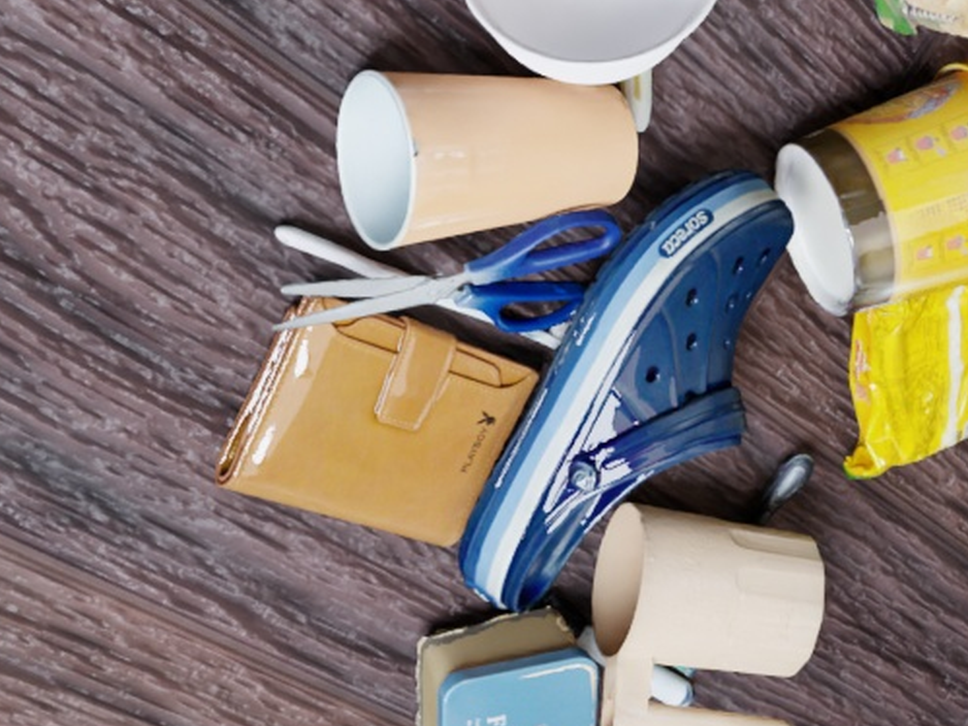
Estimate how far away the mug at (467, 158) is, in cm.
81.2
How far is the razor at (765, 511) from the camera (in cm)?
100.7
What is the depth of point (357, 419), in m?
0.847
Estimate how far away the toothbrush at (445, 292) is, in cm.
85.7
